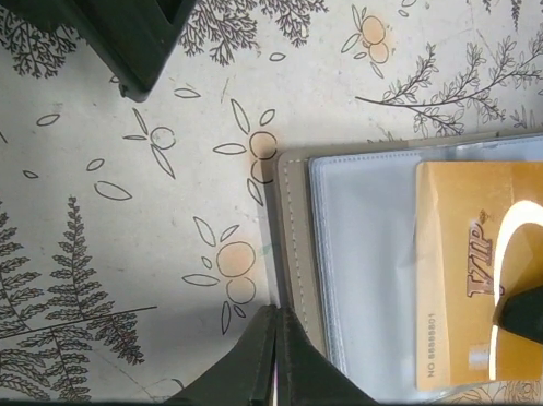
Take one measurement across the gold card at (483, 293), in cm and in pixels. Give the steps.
Physical size ~ 8.4 cm
Edge pixels: (483, 162), (483, 381)
Size in the image = 381 - 162 = 219 px
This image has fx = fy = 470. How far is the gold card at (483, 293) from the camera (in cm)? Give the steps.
Distance from the camera = focal length * physical size / size in the image = 470 * 8.4 / 219 = 18.0 cm
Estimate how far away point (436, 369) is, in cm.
17.5
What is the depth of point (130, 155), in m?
0.13
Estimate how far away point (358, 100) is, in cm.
16.4
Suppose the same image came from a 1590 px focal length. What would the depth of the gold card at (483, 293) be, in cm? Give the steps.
Distance from the camera = focal length * physical size / size in the image = 1590 * 8.4 / 219 = 61.0 cm
